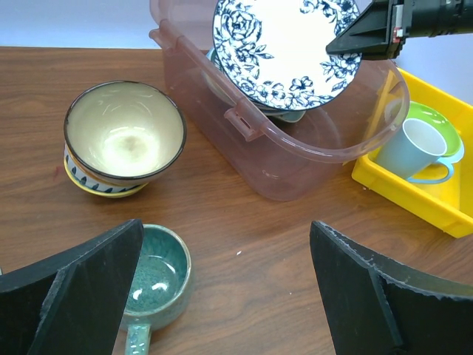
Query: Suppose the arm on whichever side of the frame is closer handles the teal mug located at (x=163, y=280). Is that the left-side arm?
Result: Yes.
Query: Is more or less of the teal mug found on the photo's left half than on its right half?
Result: More.
